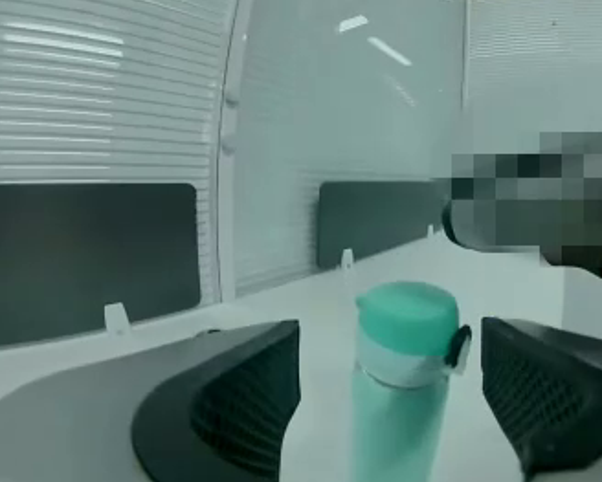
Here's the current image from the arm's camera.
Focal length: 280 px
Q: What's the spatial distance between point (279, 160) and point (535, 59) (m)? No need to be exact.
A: around 1.38 m
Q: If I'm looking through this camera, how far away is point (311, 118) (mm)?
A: around 671 mm
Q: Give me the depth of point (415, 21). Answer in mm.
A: around 820 mm
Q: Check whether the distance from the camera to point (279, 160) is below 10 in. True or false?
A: false
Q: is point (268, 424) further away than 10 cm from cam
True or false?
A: false
